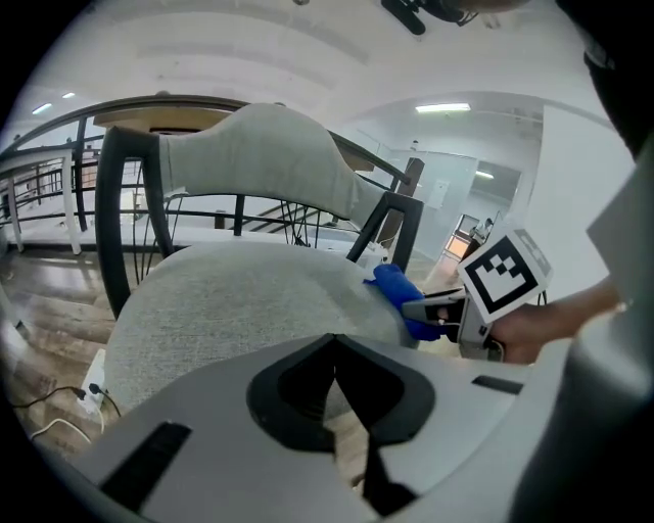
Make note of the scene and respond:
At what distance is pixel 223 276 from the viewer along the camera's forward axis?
0.193 meters

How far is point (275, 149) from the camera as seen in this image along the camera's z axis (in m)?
0.345

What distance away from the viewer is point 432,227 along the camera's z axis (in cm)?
301.2

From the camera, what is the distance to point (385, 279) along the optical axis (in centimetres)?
26.8

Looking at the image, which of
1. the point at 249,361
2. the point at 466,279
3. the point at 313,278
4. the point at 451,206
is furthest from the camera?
the point at 451,206

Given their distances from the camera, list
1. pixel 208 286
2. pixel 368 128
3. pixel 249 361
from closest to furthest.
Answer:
pixel 249 361
pixel 208 286
pixel 368 128

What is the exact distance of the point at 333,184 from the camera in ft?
1.367

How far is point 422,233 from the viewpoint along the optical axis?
10.547 ft

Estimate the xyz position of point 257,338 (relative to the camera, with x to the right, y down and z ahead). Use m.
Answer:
(-0.068, 0.073, 0.129)

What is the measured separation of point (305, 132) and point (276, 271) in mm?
400

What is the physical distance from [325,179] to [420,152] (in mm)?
4185

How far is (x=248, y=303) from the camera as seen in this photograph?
0.539 ft

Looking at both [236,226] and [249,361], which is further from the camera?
[236,226]

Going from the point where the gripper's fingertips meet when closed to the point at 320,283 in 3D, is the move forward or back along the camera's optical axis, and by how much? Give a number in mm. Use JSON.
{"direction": "forward", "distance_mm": 139}

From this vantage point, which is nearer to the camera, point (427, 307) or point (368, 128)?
point (427, 307)

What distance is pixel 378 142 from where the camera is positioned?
11.592ft

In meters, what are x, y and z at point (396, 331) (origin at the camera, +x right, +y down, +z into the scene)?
(0.091, 0.096, 0.190)

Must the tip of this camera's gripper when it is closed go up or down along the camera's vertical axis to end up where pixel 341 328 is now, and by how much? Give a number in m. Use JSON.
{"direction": "down", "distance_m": 0.025}

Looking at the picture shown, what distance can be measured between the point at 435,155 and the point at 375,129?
158.1 cm

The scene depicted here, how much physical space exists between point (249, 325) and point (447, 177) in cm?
405.0

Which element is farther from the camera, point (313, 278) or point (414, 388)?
point (313, 278)

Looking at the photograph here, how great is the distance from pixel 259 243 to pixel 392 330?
0.315 meters

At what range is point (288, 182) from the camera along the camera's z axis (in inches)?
15.83

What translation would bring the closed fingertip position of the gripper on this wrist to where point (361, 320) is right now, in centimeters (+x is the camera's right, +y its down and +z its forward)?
(3.3, 2.4, 8.2)

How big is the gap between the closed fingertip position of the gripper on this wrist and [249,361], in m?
0.066

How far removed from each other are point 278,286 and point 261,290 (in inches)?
1.04

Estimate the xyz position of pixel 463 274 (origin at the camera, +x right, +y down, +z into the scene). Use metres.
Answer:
(0.131, 0.013, 0.123)
